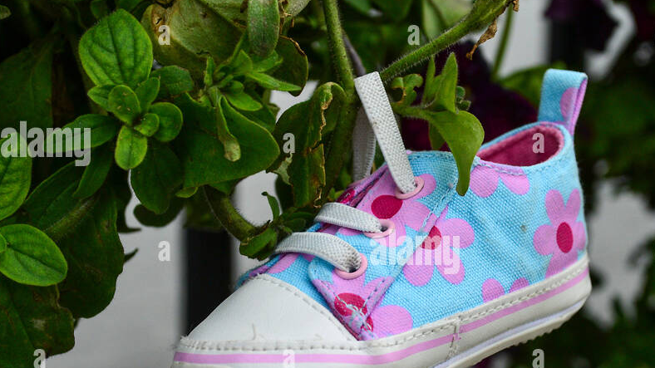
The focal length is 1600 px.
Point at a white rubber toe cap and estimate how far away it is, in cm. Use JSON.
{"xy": [270, 317], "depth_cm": 41.6}
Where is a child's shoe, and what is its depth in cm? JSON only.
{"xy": [401, 275], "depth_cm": 43.3}
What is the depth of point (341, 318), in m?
0.423
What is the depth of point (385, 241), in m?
0.434
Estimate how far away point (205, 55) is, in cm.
42.6
